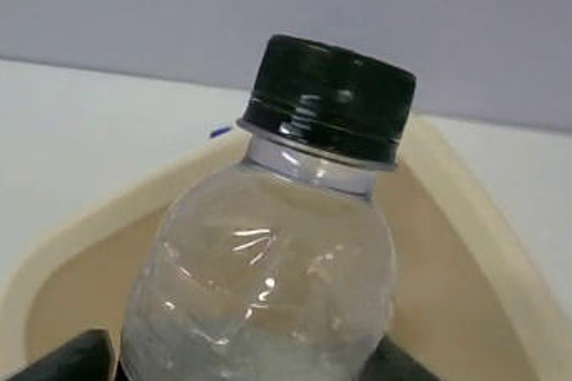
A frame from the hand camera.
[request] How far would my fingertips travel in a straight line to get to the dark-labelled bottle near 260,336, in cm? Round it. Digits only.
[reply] 3
